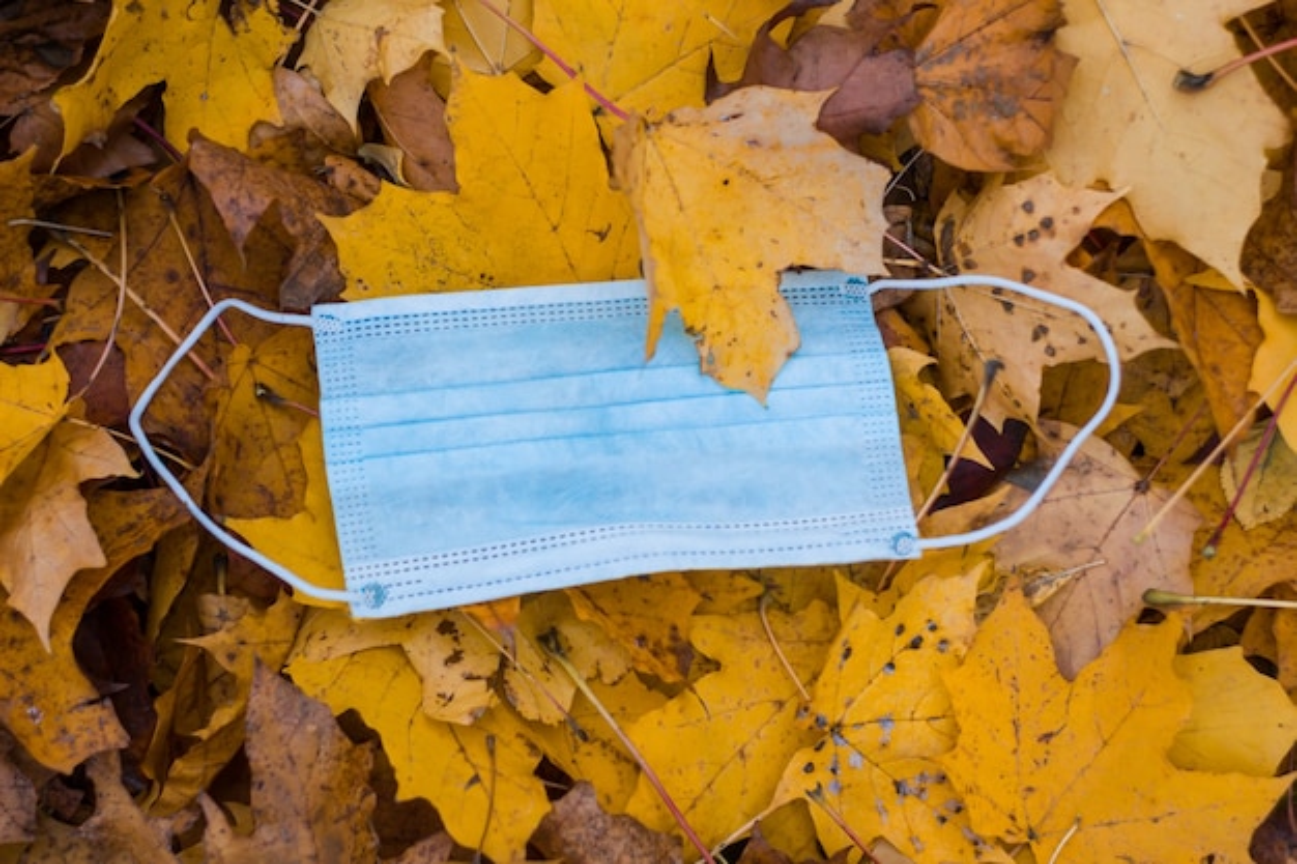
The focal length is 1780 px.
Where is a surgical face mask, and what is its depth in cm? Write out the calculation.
Location: (595, 440)
Opposite edges: (148, 456), (1109, 407)
Size in pixels = sqrt((1109 - 148)^2 + (456 - 407)^2) = 962 px
Real size: about 28.8 cm
Distance = focal length * real size / size in pixels = 1780 * 28.8 / 962 = 53.3 cm
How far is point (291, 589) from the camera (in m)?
0.549
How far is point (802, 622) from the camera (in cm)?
56.4
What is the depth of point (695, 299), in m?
0.514
